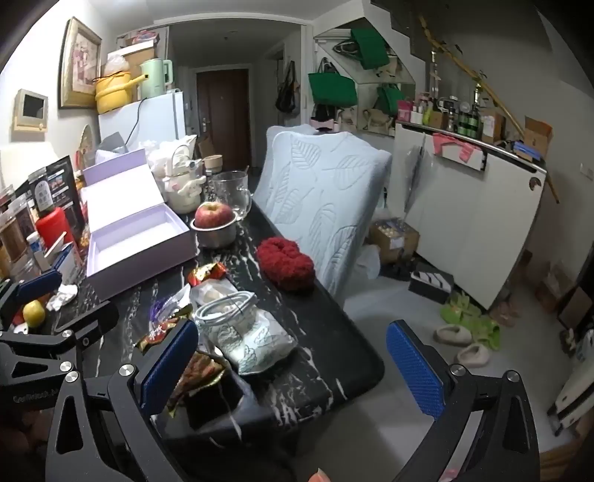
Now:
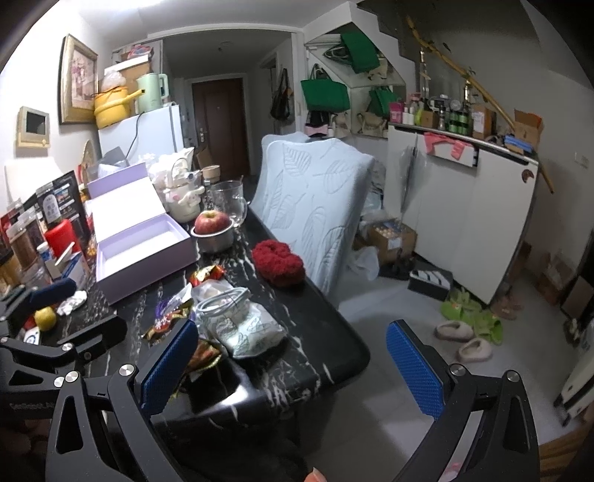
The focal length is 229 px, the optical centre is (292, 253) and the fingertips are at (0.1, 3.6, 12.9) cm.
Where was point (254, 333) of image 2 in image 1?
[262, 346]
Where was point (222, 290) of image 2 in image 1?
[224, 292]
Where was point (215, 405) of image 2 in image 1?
[216, 422]
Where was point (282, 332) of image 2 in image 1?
[292, 343]
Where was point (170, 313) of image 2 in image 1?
[166, 320]
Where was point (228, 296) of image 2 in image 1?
[231, 301]
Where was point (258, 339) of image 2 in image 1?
[266, 353]
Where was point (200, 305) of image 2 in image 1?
[200, 311]
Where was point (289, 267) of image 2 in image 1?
[298, 269]
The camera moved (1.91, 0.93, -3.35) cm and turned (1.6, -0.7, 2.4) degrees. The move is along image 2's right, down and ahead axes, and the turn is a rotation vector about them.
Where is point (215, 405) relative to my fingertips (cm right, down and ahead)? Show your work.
In image 1: (216, 422)
Lens distortion: too large to triangulate
Depth ≈ 20.5 cm
Right of the camera ≈ -8.6 cm
Down from the camera ≈ 17.1 cm
Offset = (right, down, depth) - fingertips = (-8.6, 17.1, 20.5) - (0.1, 3.6, 12.9) = (-8.7, 13.5, 7.6) cm
If I closed now, would that point be between the fingertips? no
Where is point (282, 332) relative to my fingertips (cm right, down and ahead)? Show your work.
In image 1: (292, 343)
Lens distortion: too large to triangulate
Depth ≈ 27.0 cm
Right of the camera ≈ -1.2 cm
Down from the camera ≈ 9.8 cm
Offset = (right, down, depth) - fingertips = (-1.2, 9.8, 27.0) - (0.1, 3.6, 12.9) = (-1.3, 6.2, 14.1) cm
If I closed now, would that point be between the fingertips? no
